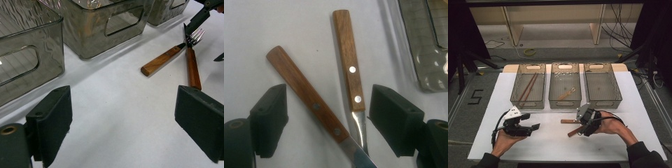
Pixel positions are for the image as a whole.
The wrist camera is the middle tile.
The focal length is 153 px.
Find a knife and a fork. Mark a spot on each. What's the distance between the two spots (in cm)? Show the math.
Knife: pixel (313, 105), depth ≈ 12.8 cm
Fork: pixel (348, 59), depth ≈ 14.0 cm
Offset in the image plane ≈ 5.1 cm
Depth offset = 14.0 - 12.8 = 1.2 cm
Total distance = √(offset in the image plane² + depth offset²) = √(5.1² + 1.2²) = 5.2 cm
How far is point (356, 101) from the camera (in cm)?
13.4
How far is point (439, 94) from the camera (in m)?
0.16
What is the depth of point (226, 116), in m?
0.13
